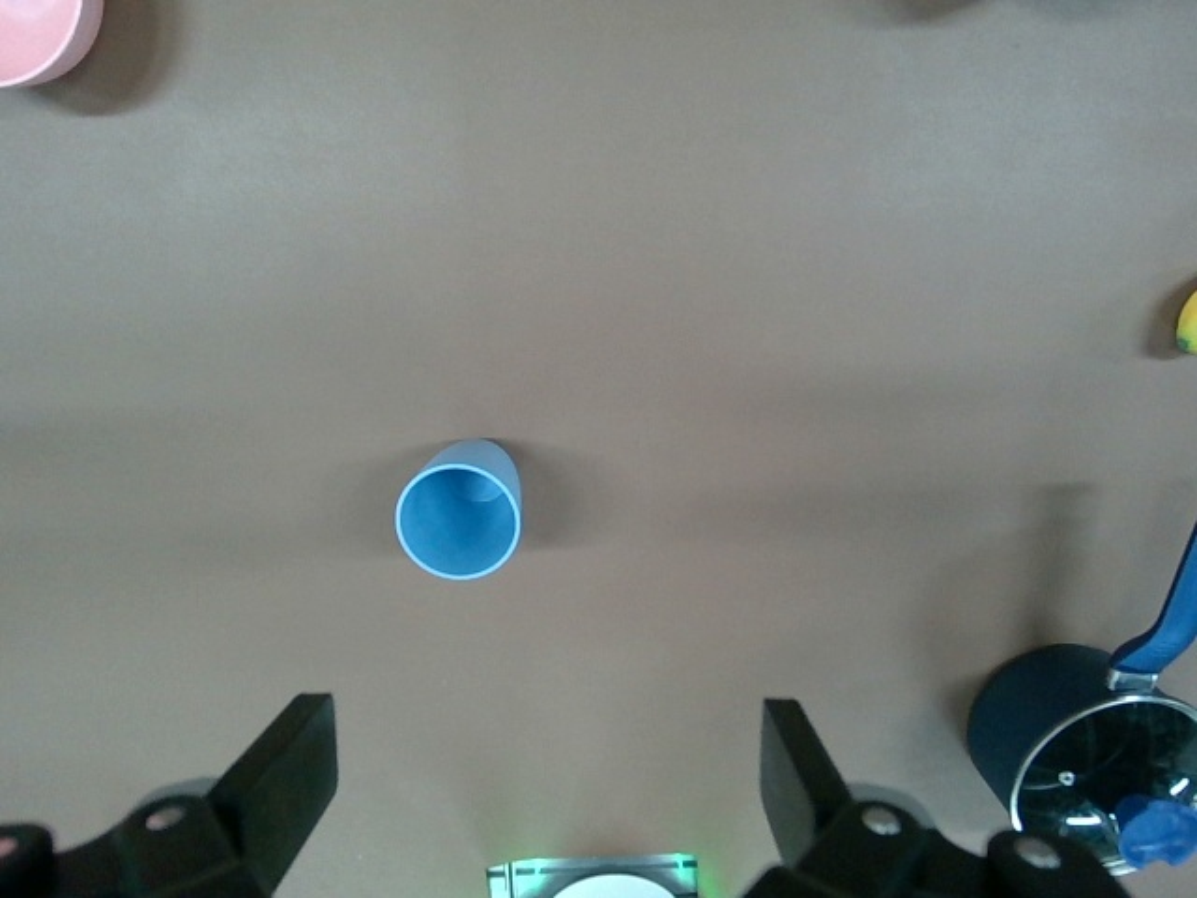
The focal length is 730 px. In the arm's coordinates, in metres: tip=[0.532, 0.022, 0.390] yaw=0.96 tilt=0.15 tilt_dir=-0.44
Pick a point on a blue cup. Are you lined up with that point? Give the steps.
Blue cup: at (459, 506)
Where the gripper would land: (569, 395)
Gap right in the image ≈ -0.085 m
Gap up in the image ≈ -0.080 m
Image right, in the arm's axes = (cos(yaw), sin(yaw)) = (cos(0.96), sin(0.96)) = (0.574, 0.819)
Image up, in the arm's axes = (-sin(yaw), cos(yaw)) = (-0.819, 0.574)
Move = gap right * image right + gap up * image up = -0.085 * (0.574, 0.819) + (-0.080) * (-0.819, 0.574) = (0.017, -0.116) m
New position = tip + move = (0.532, 0.022) + (0.017, -0.116) = (0.549, -0.094) m
Distance to move = sqrt(0.017^2 + (-0.116)^2) = 0.117 m
Lined up (within 0.02 m)? 0.117 >= 0.02, so no
